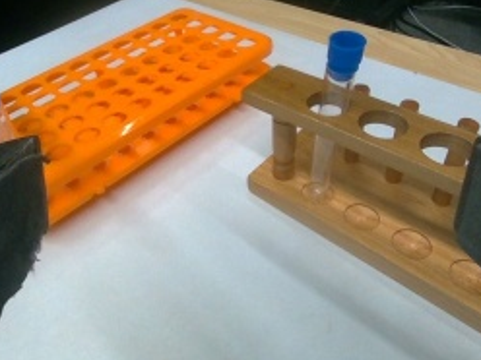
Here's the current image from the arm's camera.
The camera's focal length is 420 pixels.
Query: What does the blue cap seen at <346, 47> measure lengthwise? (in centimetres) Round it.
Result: around 2 centimetres
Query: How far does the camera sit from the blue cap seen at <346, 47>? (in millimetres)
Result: around 185 millimetres
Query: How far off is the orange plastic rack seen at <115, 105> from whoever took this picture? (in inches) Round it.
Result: around 12 inches
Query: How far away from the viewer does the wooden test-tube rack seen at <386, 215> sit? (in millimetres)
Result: around 244 millimetres
